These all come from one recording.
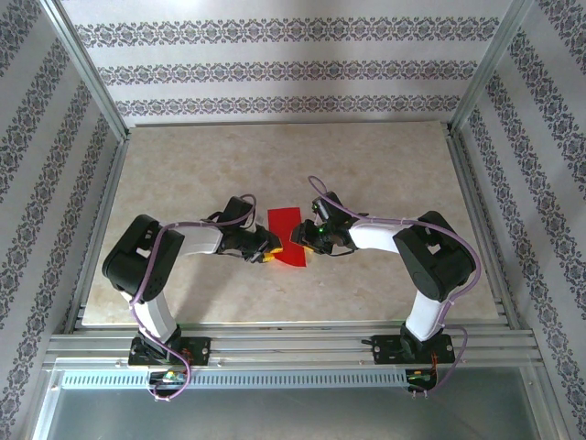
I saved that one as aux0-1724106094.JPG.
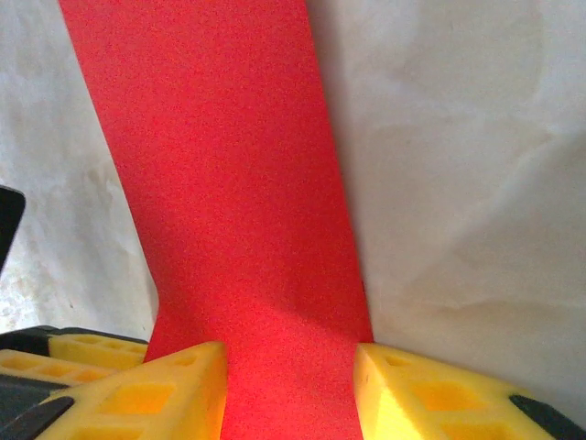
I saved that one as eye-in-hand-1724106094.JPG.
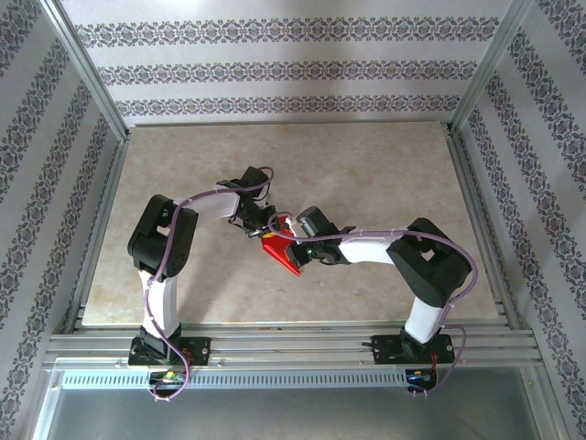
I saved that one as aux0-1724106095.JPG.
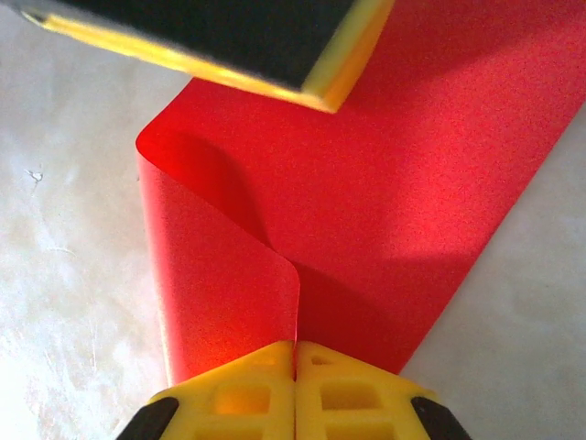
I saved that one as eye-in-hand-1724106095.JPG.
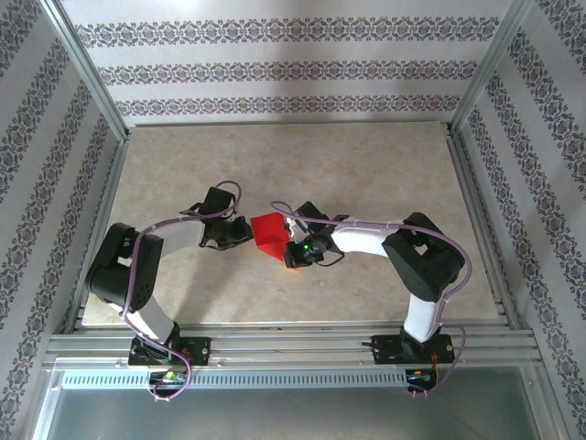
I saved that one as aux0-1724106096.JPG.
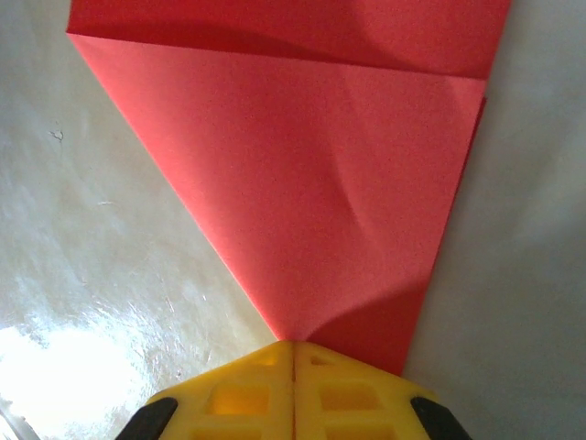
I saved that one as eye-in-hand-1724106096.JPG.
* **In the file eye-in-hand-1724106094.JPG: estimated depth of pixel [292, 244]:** 9.7 centimetres
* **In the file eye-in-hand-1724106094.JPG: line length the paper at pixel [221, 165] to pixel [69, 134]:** 10.9 centimetres
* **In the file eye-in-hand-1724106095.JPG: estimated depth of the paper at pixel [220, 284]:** 10.3 centimetres
